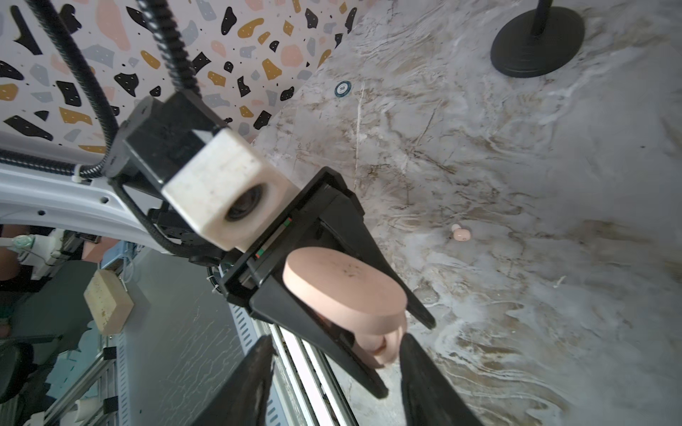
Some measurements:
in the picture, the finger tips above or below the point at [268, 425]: above
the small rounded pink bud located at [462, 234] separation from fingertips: 30 cm
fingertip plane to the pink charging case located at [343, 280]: 2 cm
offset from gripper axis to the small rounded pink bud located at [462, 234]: right 18 cm, then down 9 cm
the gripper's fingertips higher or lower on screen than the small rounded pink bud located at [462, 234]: lower
